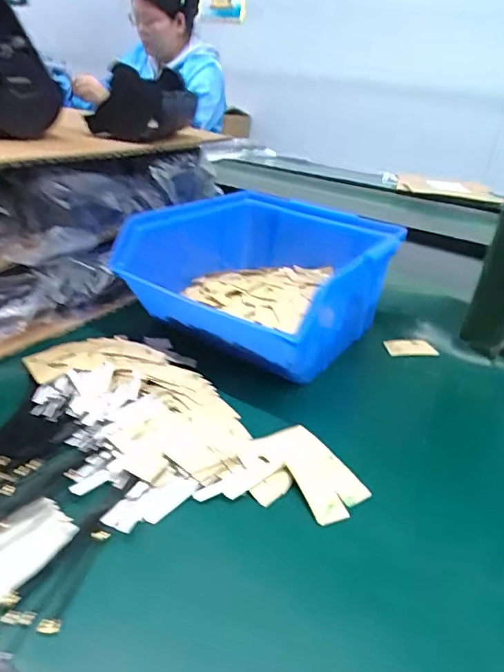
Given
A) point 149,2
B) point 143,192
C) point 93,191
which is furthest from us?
point 149,2

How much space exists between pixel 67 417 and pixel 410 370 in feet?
0.649

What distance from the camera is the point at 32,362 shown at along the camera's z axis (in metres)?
0.233

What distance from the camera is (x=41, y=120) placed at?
0.263 m

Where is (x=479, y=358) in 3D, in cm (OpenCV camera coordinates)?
(13.7, 1.3, 28.4)

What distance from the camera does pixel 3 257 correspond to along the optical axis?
0.760 ft

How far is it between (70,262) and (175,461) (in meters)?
0.138

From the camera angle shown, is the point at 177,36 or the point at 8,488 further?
the point at 177,36

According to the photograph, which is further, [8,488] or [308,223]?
[308,223]

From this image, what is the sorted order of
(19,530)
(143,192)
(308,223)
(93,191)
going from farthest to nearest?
(308,223), (143,192), (93,191), (19,530)

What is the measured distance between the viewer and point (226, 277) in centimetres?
28.9

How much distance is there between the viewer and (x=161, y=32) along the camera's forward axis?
146.9cm

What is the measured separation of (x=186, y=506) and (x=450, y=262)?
550 mm

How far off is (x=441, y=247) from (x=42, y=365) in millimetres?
536

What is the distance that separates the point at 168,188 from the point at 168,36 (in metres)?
1.462

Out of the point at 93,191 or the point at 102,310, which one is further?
the point at 102,310

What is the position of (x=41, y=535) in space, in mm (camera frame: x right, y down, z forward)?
(-70, 66, 157)

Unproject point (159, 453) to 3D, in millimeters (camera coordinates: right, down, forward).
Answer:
(-36, 46, 185)

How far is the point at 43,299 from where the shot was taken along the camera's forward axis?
0.853 feet

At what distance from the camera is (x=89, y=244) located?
26.6 centimetres

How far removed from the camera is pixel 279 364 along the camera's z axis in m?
0.239

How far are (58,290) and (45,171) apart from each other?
0.064 metres

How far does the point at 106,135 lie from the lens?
11.36 inches
